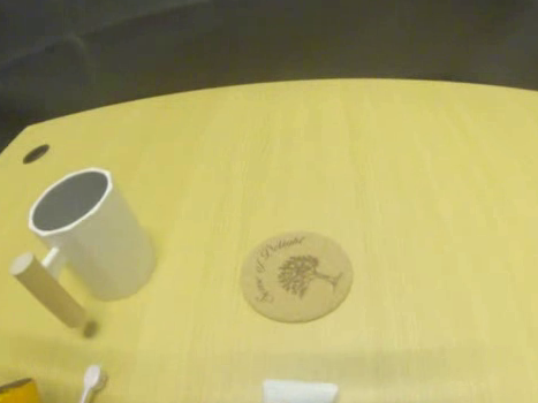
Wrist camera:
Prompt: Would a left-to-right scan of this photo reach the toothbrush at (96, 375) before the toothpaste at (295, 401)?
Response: yes

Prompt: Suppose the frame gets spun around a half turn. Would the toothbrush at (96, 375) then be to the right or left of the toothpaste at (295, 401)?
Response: right

